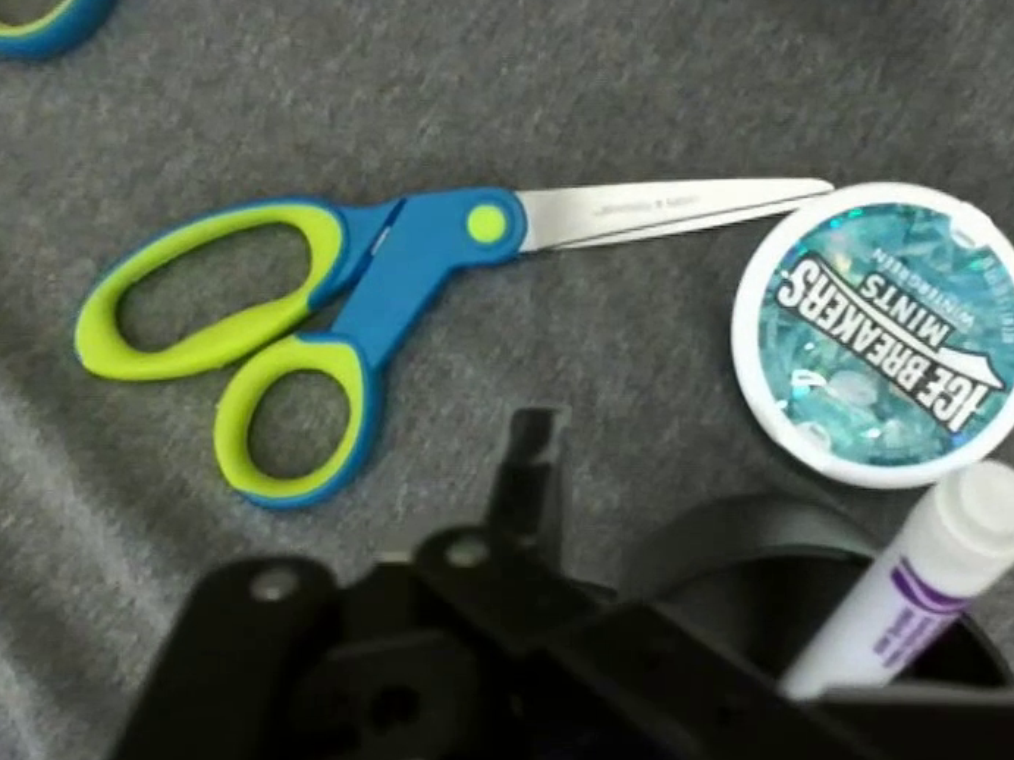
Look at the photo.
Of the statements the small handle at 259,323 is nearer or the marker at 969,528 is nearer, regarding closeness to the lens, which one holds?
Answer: the marker is nearer
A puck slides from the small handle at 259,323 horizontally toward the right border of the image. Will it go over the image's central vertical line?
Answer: yes
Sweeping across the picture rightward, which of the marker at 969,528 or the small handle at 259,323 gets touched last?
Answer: the marker
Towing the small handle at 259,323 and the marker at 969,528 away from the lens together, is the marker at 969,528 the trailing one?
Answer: yes
